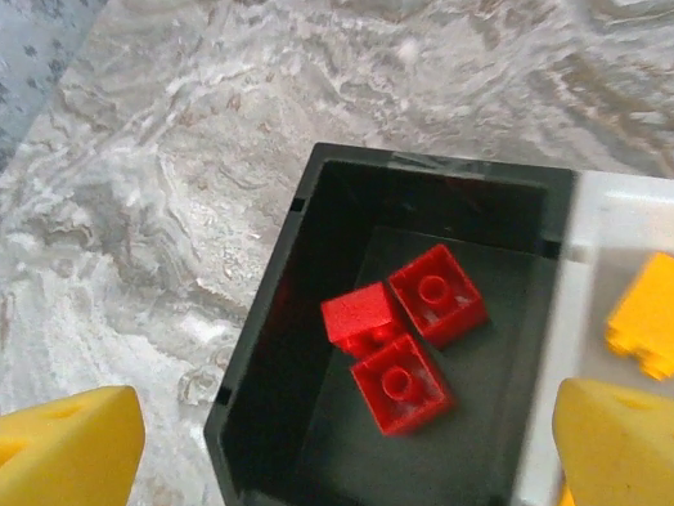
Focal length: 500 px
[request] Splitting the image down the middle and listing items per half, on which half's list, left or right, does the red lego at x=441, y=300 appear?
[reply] Right.
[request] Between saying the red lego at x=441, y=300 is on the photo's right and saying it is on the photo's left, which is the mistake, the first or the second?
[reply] The second.
